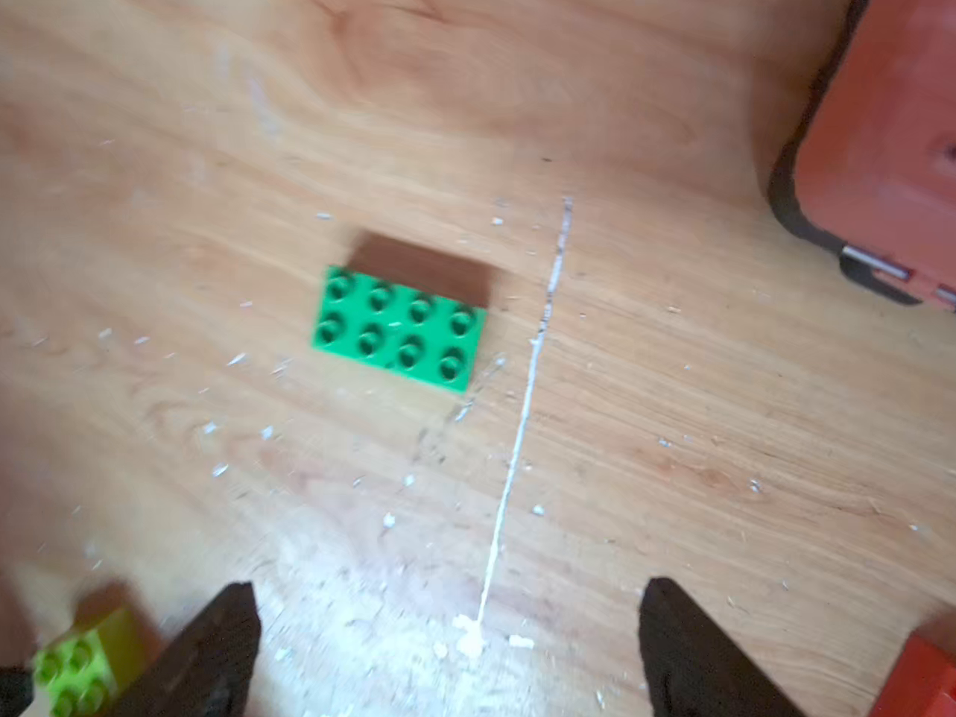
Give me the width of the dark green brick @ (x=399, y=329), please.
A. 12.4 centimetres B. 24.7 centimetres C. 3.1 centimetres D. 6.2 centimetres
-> C
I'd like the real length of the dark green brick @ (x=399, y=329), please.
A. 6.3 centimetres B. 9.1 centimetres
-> A
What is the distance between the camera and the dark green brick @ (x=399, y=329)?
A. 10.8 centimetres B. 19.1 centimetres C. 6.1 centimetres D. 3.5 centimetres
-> B
